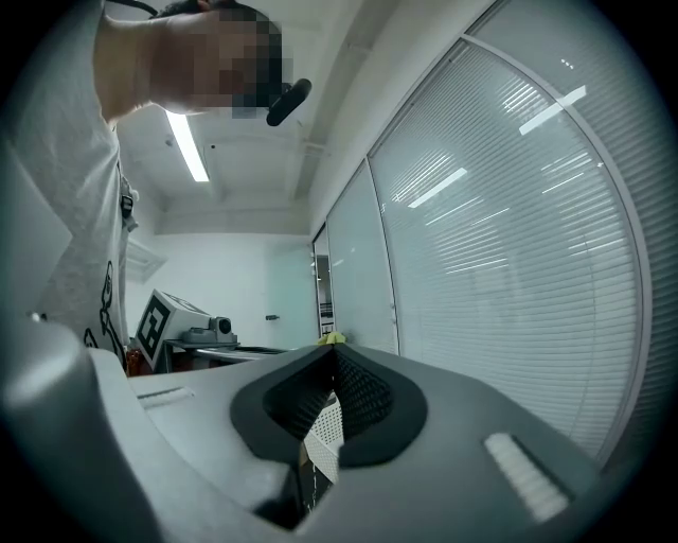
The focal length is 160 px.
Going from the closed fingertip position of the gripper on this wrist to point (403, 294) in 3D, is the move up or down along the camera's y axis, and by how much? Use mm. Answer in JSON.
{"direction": "down", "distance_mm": 109}

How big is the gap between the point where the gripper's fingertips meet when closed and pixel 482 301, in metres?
0.70

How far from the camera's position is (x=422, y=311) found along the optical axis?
30.52 inches

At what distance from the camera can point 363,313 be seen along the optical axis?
1.30 m

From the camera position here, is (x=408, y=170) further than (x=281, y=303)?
No

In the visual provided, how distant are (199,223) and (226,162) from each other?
1.26 meters

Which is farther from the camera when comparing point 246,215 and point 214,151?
point 246,215

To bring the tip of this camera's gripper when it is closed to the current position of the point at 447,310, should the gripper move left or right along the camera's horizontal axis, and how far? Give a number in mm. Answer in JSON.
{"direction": "right", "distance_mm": 513}

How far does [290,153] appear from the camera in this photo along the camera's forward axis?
227.7cm

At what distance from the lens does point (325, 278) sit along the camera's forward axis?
2.95 meters

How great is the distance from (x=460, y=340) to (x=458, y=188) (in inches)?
26.60

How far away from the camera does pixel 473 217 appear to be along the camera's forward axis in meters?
0.53

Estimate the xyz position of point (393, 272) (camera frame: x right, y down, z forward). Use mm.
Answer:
(356, 31, 990)

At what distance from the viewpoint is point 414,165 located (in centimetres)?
78.5

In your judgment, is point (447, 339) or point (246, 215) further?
point (246, 215)

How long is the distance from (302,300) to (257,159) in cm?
264.8

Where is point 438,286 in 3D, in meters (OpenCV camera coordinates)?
(0.482, 0.095, 0.694)

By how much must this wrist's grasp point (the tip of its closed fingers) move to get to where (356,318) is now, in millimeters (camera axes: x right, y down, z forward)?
(177, 417, 1308)

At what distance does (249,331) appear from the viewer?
96.83 inches

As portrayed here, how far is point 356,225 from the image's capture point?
143.7 centimetres

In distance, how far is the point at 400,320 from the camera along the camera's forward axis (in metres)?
0.92

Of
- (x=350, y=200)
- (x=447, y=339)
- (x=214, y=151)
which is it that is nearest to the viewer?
(x=447, y=339)

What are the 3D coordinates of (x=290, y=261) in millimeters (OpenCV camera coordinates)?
(-898, -111, 2975)

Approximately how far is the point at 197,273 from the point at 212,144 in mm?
2166

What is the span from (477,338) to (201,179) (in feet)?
10.27

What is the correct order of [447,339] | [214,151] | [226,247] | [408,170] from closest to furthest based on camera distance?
[447,339]
[408,170]
[214,151]
[226,247]

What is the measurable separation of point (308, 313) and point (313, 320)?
6.34 inches
